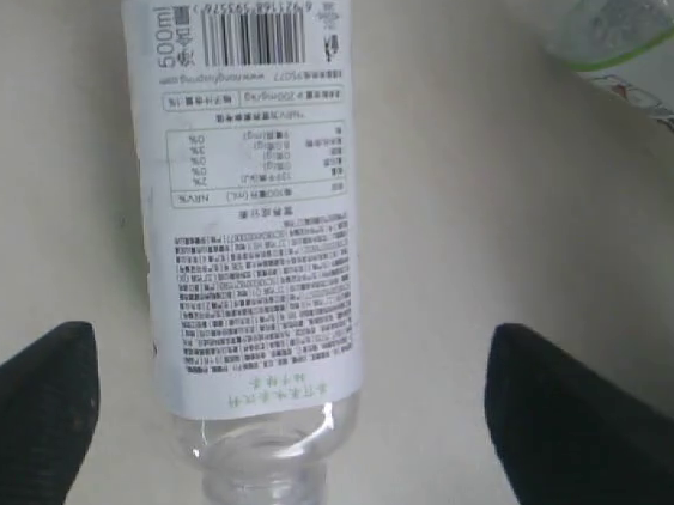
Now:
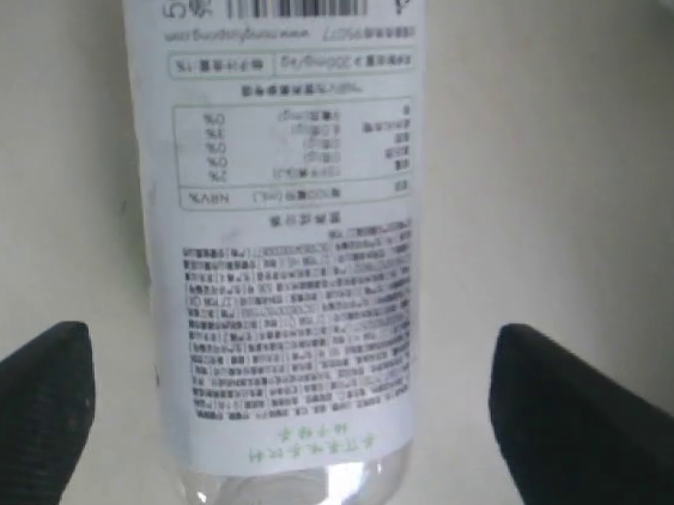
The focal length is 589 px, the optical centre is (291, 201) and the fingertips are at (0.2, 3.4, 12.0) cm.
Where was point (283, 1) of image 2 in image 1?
[245, 54]
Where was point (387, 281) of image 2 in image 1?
[330, 260]
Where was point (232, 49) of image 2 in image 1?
[209, 89]
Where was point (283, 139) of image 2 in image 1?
[247, 153]
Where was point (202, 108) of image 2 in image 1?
[188, 131]
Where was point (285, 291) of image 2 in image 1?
[252, 268]
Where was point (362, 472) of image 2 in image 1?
[318, 415]
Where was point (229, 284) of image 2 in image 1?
[209, 264]
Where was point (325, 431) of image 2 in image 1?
[287, 380]
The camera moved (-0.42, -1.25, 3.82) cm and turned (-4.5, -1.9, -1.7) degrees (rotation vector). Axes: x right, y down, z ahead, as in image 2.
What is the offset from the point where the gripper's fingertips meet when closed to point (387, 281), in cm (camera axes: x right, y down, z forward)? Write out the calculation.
Same point in image 1: (330, 260)
Lens distortion: small
Without the rotation = (330, 260) rotated by (4.5, 1.9, 1.7) degrees = (348, 215)
Shift in y = 215 - 281 = -66 px
Pixels from centre = 215 - 201 = 14 px
Depth = (focal length * move down - pixels from centre * move ahead) / shift = (589 * (-1.25) - 14 * 3.82) / (-66) = (-736.25 - 53.48) / (-66) = -789.73 / (-66) = 12.0 cm
Right of the camera = (x - centre x) * depth / focal length = (387 - 291) * 12.0 / 589 = 2.0 cm
Down from the camera = (y - centre y) * depth / focal length = (281 - 201) * 12.0 / 589 = 1.6 cm
Offset = (right, down, depth) - fingertips = (2.0, 1.6, 12.0) - (0.2, 3.4, 12.0) = (1.8, -1.8, 0.0) cm
If I closed now, would that point be between the fingertips? maybe
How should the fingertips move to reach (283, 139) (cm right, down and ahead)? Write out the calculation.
Same point in image 1: (247, 153)
Lens distortion: small
Without the rotation = (247, 153) rotated by (4.5, 1.9, 1.7) degrees = (268, 105)
Shift in y = 105 - 139 = -34 px
Pixels from centre = 105 - 201 = -96 px
Depth = (focal length * move down - pixels from centre * move ahead) / shift = (589 * (-1.25) - (-96) * 3.82) / (-34) = (-736.25 - (-366.72)) / (-34) = -369.53 / (-34) = 10.9 cm
Right of the camera = (x - centre x) * depth / focal length = (283 - 291) * 10.9 / 589 = -0.1 cm
Down from the camera = (y - centre y) * depth / focal length = (139 - 201) * 10.9 / 589 = -1.1 cm
Offset = (right, down, depth) - fingertips = (-0.1, -1.1, 10.9) - (0.2, 3.4, 12.0) = (-0.3, -4.5, -1.1) cm
If I closed now, would that point be between the fingertips? no
